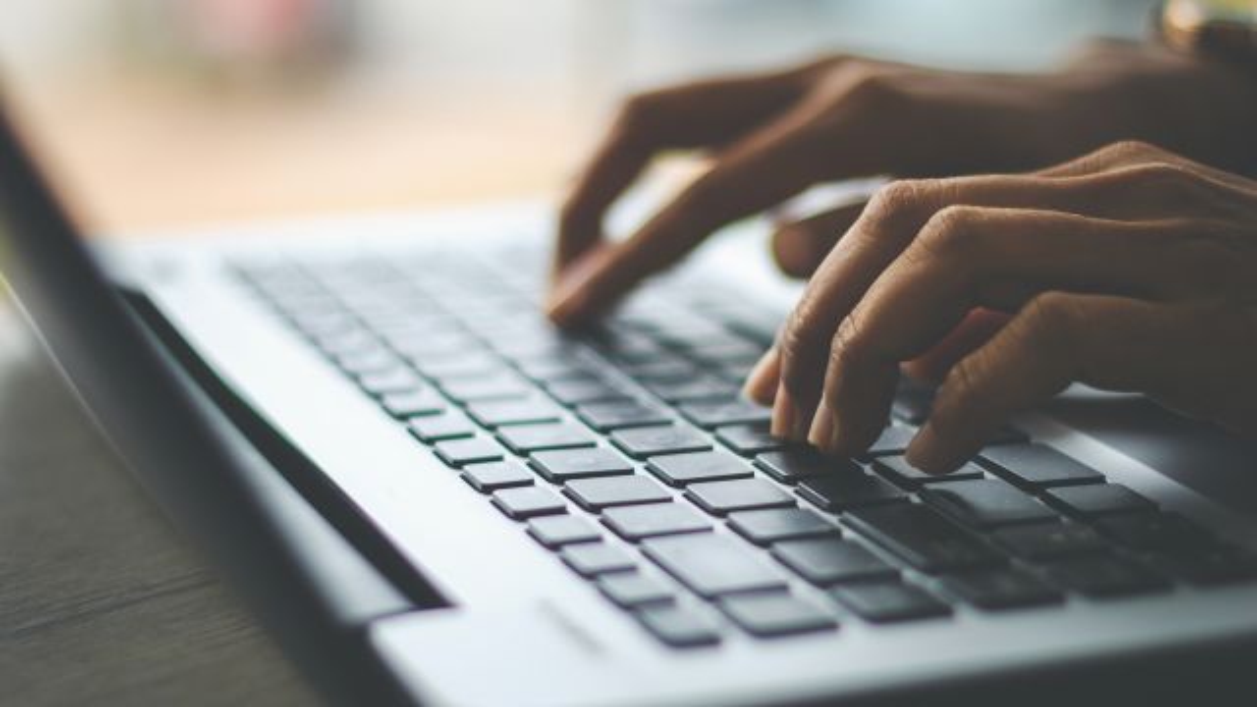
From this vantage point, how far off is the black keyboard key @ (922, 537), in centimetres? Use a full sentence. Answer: The black keyboard key @ (922, 537) sits 42.0 centimetres from the camera.
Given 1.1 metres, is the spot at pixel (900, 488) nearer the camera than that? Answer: yes
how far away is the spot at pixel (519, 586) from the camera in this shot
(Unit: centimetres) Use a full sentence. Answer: The spot at pixel (519, 586) appears at a camera distance of 39.7 centimetres.
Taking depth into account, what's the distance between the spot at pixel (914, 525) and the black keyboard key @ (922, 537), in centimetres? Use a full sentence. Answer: The spot at pixel (914, 525) and the black keyboard key @ (922, 537) are 0.6 centimetres apart.
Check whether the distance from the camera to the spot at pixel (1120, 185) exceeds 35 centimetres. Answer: yes
